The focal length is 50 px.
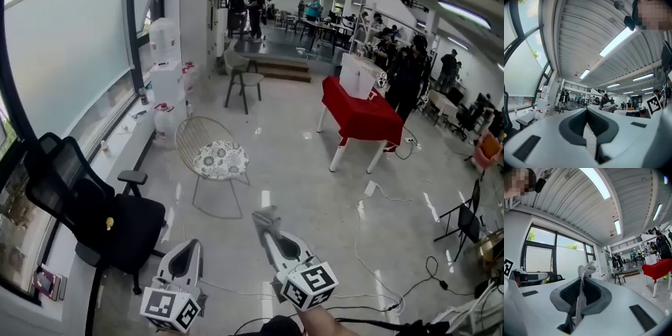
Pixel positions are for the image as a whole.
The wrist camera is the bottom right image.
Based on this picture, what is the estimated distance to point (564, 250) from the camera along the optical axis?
176.8 cm

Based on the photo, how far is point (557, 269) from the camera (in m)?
1.339

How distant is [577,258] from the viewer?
220.5 cm

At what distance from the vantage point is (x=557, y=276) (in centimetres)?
113.6

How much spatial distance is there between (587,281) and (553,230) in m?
2.092

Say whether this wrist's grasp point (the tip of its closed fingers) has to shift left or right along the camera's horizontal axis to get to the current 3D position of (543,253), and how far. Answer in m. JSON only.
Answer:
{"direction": "left", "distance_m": 1.298}

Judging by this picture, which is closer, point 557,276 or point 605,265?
point 557,276

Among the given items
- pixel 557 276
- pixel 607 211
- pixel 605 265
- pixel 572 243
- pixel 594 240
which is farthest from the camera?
pixel 594 240

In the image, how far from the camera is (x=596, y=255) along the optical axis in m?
3.334

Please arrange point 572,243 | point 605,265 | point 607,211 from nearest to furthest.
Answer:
point 607,211, point 572,243, point 605,265

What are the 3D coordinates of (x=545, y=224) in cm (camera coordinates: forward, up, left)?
(114.6, 91.9, 135.9)

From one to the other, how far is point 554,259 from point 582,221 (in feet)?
5.736

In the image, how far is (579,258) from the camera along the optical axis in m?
2.301

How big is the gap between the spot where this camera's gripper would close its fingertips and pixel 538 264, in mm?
1613

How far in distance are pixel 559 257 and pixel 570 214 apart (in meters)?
1.541

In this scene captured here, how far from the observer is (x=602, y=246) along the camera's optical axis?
4408 mm

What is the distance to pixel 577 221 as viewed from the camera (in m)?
1.763

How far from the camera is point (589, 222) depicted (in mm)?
1953

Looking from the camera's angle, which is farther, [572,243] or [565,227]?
[572,243]

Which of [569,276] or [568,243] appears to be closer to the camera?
[569,276]

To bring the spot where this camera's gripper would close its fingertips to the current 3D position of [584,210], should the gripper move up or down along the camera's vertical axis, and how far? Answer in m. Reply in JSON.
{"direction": "up", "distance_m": 1.447}

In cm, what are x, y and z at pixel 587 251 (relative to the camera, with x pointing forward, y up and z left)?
(303.3, 2.9, 5.0)

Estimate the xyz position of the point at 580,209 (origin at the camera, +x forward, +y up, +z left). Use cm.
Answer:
(131.0, 139.0, 20.7)

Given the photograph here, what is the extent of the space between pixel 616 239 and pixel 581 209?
3.423 m

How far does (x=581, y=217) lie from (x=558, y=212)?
0.839 metres

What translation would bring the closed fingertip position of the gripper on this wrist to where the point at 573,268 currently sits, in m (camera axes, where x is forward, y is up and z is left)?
(1.757, -0.622, 0.558)

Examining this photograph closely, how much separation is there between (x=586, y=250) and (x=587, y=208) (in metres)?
2.151
